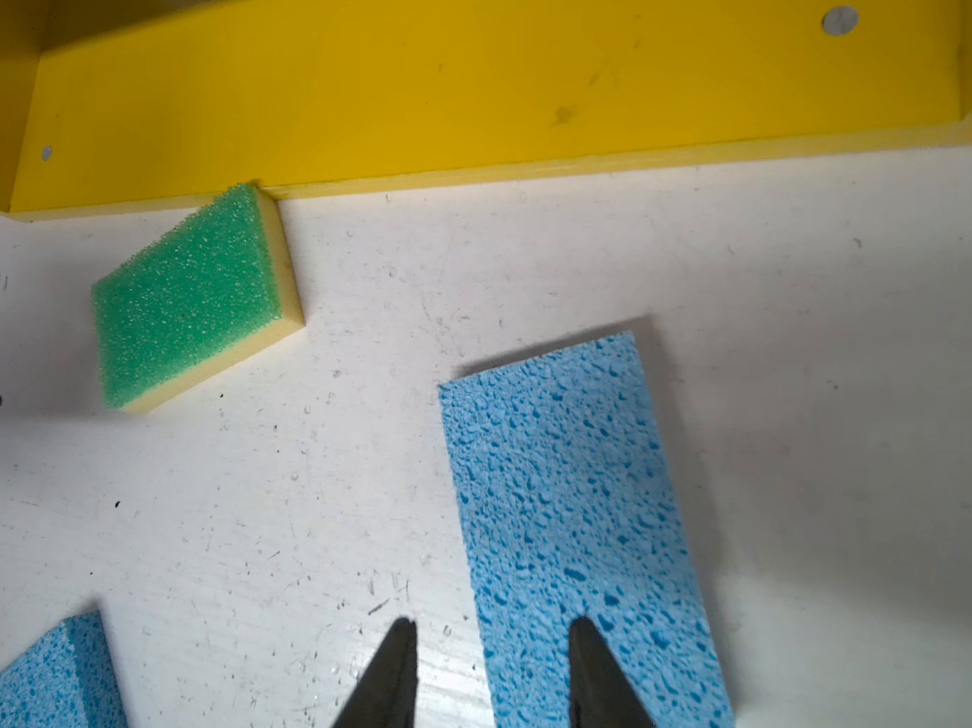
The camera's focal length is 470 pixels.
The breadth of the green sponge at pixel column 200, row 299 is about 2.9 inches.
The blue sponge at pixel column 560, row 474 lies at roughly 6.3 inches from the camera.
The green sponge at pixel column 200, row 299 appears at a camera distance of 8.8 inches.
